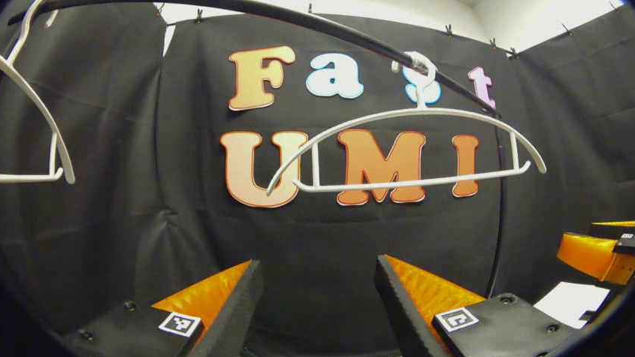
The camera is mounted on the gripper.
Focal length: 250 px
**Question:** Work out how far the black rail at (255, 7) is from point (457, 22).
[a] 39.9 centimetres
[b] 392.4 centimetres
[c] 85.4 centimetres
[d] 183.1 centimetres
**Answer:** d

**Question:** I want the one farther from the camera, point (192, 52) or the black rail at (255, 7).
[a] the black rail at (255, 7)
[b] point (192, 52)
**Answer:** b

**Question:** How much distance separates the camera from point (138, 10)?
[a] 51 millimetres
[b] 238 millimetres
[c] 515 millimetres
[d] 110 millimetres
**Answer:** c

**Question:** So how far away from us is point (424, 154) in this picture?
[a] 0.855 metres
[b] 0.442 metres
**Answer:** a

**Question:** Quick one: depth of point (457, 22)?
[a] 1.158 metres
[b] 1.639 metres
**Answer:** a

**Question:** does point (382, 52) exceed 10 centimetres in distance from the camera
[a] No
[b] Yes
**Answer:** b

